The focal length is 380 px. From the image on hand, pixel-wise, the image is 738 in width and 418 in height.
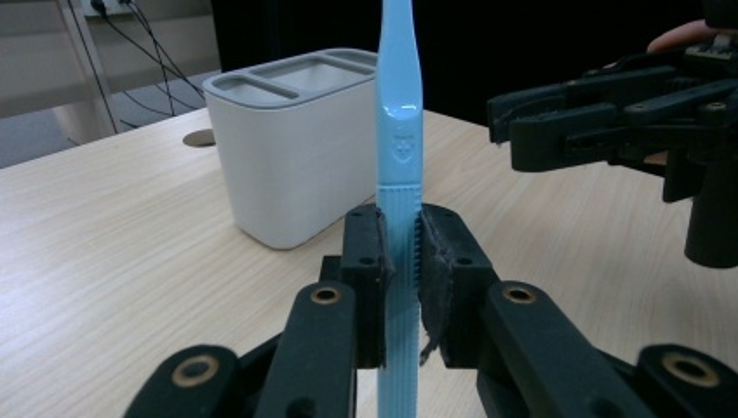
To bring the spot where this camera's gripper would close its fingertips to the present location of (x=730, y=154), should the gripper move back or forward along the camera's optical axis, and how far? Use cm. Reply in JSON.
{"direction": "forward", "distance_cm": 2.7}

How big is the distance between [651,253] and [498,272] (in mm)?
134

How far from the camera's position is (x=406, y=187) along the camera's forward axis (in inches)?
3.43

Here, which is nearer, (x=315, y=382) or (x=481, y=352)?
(x=315, y=382)

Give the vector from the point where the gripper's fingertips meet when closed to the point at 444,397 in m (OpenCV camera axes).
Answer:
(0.030, 0.091, 0.083)

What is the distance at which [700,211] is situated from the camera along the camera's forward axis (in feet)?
0.661

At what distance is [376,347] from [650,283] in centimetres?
28.5

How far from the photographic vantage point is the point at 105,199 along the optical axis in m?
0.324

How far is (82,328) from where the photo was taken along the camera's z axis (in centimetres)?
21.9

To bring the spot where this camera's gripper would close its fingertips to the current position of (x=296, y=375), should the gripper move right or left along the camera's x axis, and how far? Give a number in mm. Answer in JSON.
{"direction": "left", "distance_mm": 19}

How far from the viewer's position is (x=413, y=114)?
3.26 inches

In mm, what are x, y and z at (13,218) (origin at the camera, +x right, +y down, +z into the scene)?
(-280, 7, 295)

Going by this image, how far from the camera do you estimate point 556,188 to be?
1.224 feet

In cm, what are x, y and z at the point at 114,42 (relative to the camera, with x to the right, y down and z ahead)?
(-91.2, -59.5, 133.9)

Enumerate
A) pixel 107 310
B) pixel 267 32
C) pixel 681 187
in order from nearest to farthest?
1. pixel 681 187
2. pixel 107 310
3. pixel 267 32

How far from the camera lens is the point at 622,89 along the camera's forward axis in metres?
0.192

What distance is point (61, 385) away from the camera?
0.190 metres

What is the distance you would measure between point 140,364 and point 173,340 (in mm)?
19

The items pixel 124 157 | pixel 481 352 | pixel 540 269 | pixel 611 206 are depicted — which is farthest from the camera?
pixel 124 157

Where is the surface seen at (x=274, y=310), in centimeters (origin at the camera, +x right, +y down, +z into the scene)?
(-6.0, 6.4, 23.7)

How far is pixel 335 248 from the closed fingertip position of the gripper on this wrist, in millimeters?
178

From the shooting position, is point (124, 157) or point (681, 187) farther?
point (124, 157)

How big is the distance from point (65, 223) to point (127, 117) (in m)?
1.954

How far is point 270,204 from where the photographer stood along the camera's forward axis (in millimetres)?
257

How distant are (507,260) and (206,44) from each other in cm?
172.1

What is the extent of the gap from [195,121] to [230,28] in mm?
1001

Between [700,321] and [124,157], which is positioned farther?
[124,157]
